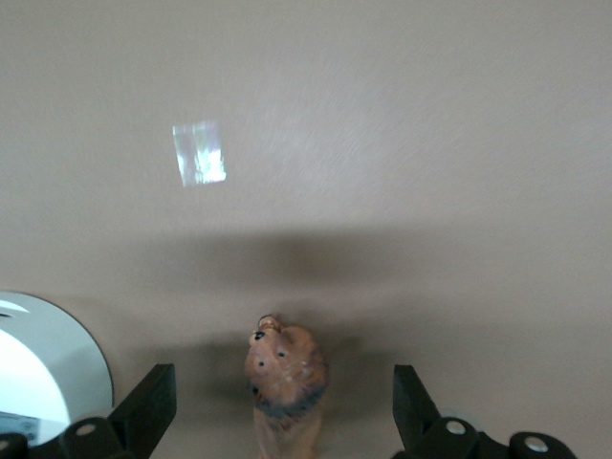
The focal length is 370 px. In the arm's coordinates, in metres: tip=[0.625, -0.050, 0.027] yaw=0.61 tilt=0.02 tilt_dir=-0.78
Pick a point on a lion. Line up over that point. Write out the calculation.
Lion: at (283, 382)
Going straight down, the gripper lands at: (285, 373)
Gap right in the picture ~ 0.001 m
Gap up in the picture ~ 0.010 m (measured in the arm's xy plane; from this camera angle, the point appears below the landing spot)
Picture right, in the arm's axes = (cos(yaw), sin(yaw)) = (cos(0.61), sin(0.61)) = (0.820, 0.573)
Picture up, in the arm's axes = (-sin(yaw), cos(yaw)) = (-0.573, 0.820)
Move = gap right * picture right + gap up * picture up = 0.001 * (0.820, 0.573) + 0.010 * (-0.573, 0.820) = (-0.005, 0.009) m
Target = tip + move = (0.625, -0.050) + (-0.005, 0.009) = (0.620, -0.041) m
Length of the move = sqrt((-0.005)**2 + 0.009**2) = 0.010 m
Already lined up (within 0.02 m)? 0.010 < 0.02, so yes
